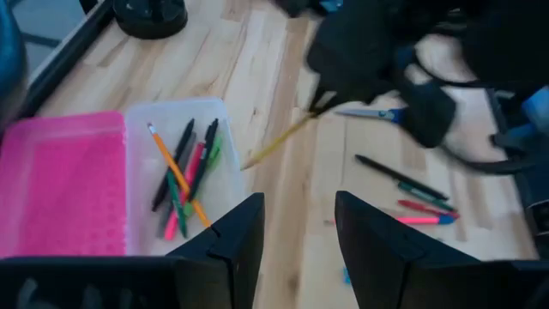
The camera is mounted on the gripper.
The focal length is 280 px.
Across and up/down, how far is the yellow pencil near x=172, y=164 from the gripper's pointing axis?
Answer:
left: 14.2 centimeters, then down: 7.3 centimeters
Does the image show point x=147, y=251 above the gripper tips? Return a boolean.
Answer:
false
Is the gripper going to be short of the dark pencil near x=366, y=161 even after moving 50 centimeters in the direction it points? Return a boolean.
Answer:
false
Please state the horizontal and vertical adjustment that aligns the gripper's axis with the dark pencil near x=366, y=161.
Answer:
right: 12.4 centimeters, then down: 9.3 centimeters
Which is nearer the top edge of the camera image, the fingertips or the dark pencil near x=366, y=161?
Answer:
the dark pencil near x=366, y=161
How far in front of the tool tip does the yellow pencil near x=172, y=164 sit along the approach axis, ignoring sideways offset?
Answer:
23.1 centimeters
